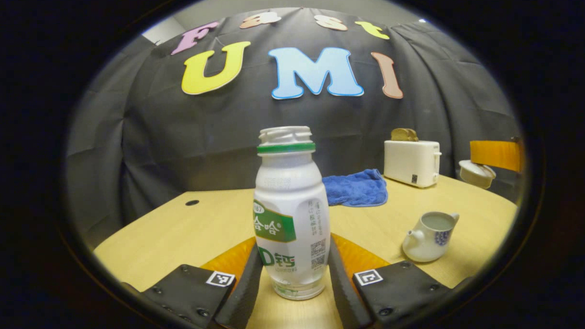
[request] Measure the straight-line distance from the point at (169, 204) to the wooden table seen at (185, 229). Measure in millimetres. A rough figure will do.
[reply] roughly 264 mm
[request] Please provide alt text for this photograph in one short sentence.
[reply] A fisheye view of a tabletop scene with several household items in front of a dark curtain decorated with colourful letters.
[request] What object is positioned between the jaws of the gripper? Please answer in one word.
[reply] Bottle
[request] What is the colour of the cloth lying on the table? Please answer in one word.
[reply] Blue
